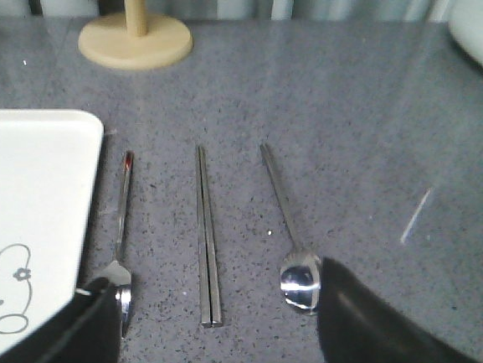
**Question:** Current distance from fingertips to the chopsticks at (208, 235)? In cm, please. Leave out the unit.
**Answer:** 21.4

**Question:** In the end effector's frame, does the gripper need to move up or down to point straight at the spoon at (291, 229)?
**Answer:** down

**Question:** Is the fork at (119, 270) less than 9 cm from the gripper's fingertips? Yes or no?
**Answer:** No.

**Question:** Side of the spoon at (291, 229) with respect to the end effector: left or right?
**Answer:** right

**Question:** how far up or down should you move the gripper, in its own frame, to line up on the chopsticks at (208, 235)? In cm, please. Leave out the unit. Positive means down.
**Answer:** 7.8

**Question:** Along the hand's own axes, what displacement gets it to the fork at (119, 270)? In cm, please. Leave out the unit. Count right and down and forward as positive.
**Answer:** -7.1, 8.6, 15.9

